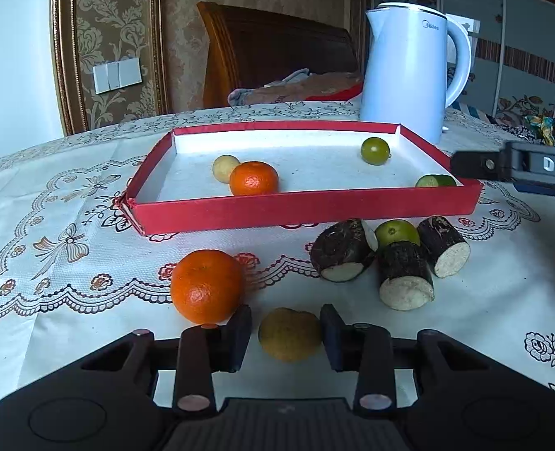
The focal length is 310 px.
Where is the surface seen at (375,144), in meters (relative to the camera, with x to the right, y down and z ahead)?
(0.113, -0.095, 0.341)

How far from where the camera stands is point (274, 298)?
18.8 cm

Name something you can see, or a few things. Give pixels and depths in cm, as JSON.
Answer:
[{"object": "yellowish fruit", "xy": [289, 334], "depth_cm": 13.3}, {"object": "tablecloth", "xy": [61, 293], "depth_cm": 18.0}]

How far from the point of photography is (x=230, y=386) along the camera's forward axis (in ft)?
0.444

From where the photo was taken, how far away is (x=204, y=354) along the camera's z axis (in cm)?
8.1

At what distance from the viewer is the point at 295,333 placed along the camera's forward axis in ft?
0.436

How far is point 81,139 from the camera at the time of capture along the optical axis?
0.516 metres

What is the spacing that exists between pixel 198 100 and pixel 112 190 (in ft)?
3.454

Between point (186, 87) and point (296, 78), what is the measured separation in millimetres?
649

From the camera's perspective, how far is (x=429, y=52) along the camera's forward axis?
15.36 inches

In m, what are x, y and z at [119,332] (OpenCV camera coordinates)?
(-0.094, 0.063, 0.159)

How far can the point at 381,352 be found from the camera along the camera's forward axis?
0.080 meters

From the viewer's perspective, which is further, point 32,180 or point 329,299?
point 32,180

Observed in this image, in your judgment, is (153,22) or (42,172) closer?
(42,172)

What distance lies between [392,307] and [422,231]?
0.067 m

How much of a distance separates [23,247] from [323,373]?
287 millimetres

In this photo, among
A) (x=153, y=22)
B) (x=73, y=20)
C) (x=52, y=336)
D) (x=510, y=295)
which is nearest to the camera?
(x=52, y=336)

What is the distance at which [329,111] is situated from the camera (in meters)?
0.606
